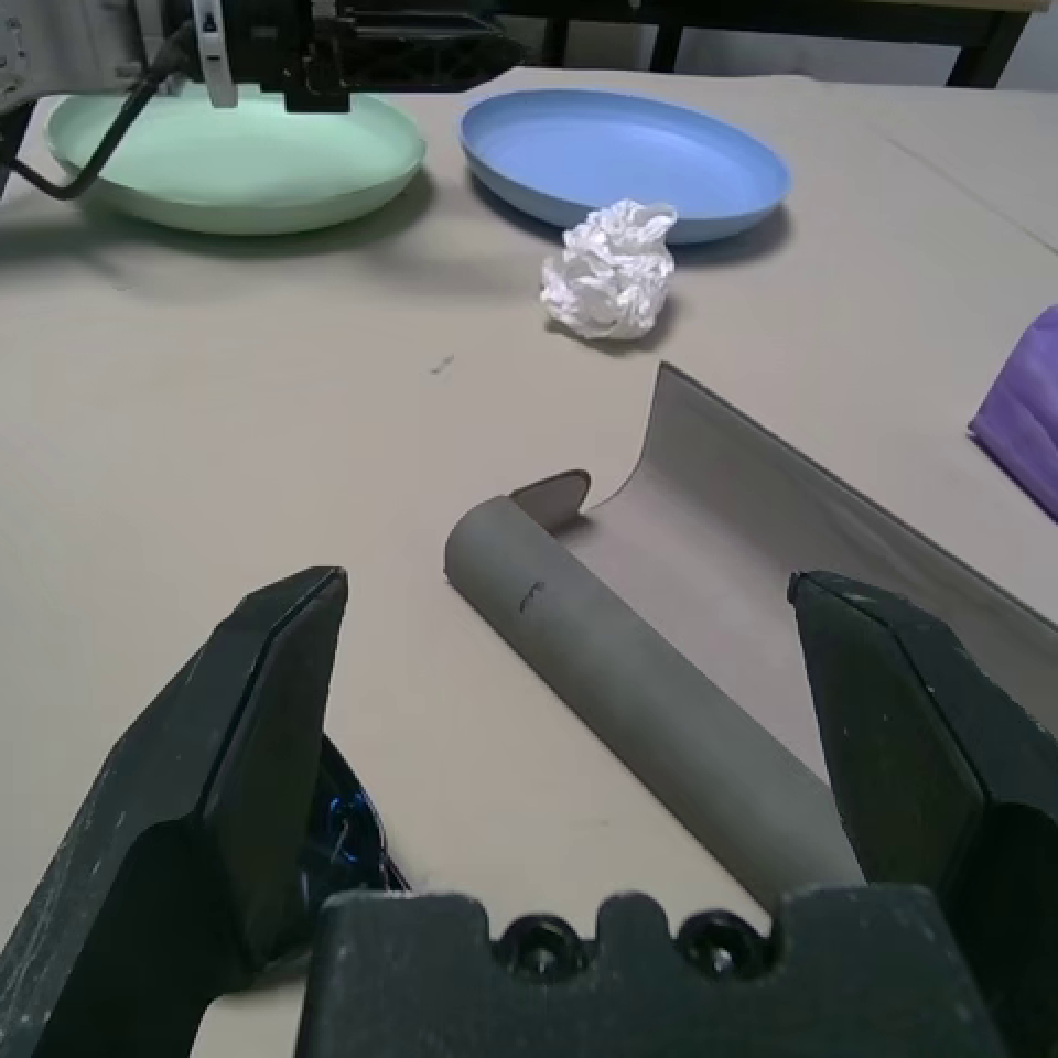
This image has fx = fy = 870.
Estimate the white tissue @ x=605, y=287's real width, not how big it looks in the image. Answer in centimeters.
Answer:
Around 5.6 cm across.
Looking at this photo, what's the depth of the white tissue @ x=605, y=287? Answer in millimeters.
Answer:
364 mm, roughly.
